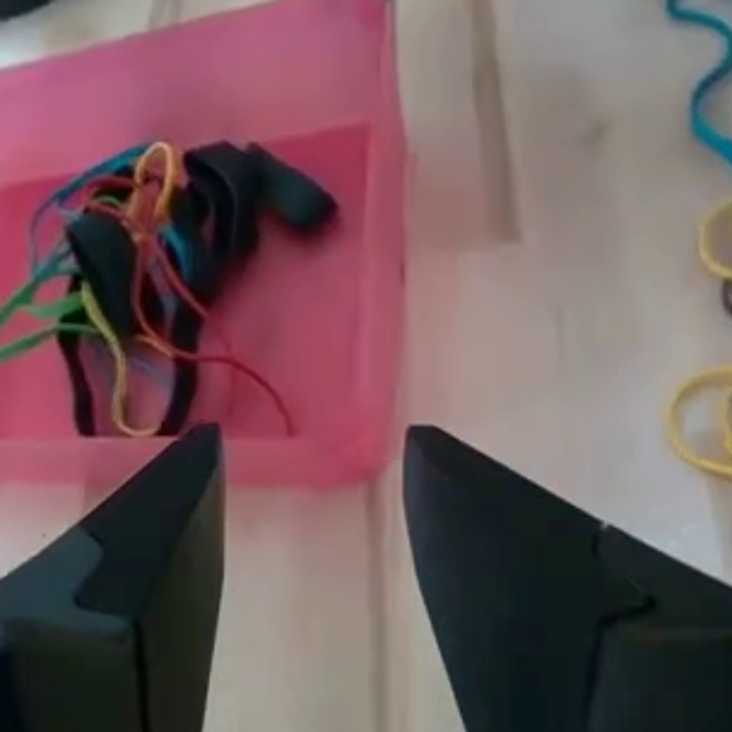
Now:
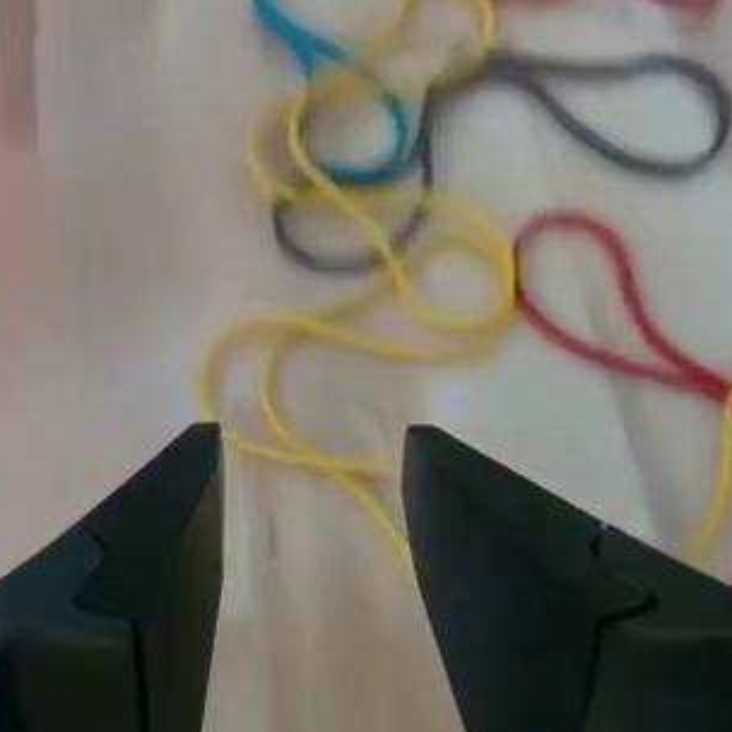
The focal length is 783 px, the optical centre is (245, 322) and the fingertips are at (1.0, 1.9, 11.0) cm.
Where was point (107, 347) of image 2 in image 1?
[586, 390]
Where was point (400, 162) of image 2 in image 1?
out of view
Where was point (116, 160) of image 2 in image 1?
[584, 254]
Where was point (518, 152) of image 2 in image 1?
out of view
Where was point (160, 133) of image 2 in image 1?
[619, 233]
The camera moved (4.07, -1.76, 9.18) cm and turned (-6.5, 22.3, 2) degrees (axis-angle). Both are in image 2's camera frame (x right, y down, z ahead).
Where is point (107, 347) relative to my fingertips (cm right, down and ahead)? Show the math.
In image 1: (586, 390)
Lens distortion: small
Without the rotation = (586, 390) rotated by (6.5, -22.3, -2) degrees = (262, 292)
Parallax in x = 262 - 107 = 155 px
Pixels from centre = 262 - 245 = 17 px
Depth = (focal length × move right - pixels from centre × move ahead) / parallax = (783 × 4.07 - 17 × 9.18) / 155 = (3186.81 - 156.06) / 155 = 3030.75 / 155 = 19.6 cm
Right of the camera = (x - centre x) × depth / focal length = (107 - 245) × 19.6 / 783 = -3.5 cm
Down from the camera = (y - centre y) × depth / focal length = (347 - 322) × 19.6 / 783 = 0.6 cm
Offset = (right, down, depth) - fingertips = (-3.5, 0.6, 19.6) - (1.0, 1.9, 11.0) = (-4.5, -1.3, 8.6) cm
Is that point where the fingertips would close? no
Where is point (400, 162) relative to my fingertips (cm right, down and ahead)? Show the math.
In image 1: out of view, so can't triangulate
Depth ≈ 20.2 cm
Right of the camera = (x - centre x) × depth / focal length = (400 - 245) × 20.2 / 783 = 4.0 cm
Down from the camera = (y - centre y) × depth / focal length = (162 - 322) × 20.2 / 783 = -4.1 cm
Offset = (right, down, depth) - fingertips = (4.0, -4.1, 20.2) - (1.0, 1.9, 11.0) = (3.0, -6.0, 9.2) cm
Is that point where the fingertips would close? no
